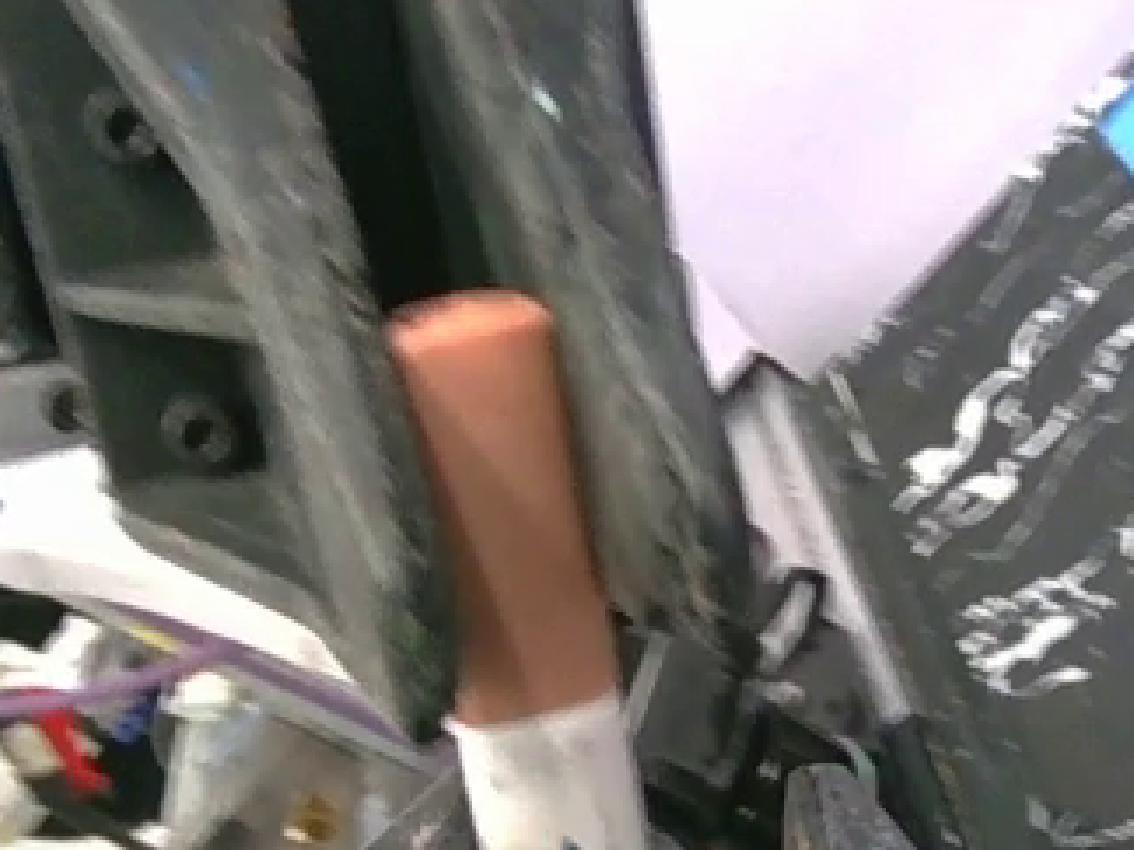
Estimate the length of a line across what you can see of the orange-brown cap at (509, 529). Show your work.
Real size ≈ 2.9 cm
Endpoints: (467, 295), (543, 712)
Size in pixels = √((543 − 467)² + (712 − 295)²) = 424 px
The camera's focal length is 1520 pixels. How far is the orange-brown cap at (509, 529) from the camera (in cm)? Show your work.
Depth = focal length × real size / size in pixels = 1520 × 2.9 / 424 = 10.4 cm
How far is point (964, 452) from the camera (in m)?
0.648
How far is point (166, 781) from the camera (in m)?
1.269
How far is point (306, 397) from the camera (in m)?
0.100
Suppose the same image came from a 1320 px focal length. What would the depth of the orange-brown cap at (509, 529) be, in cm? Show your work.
Depth = focal length × real size / size in pixels = 1320 × 2.9 / 424 = 9.0 cm
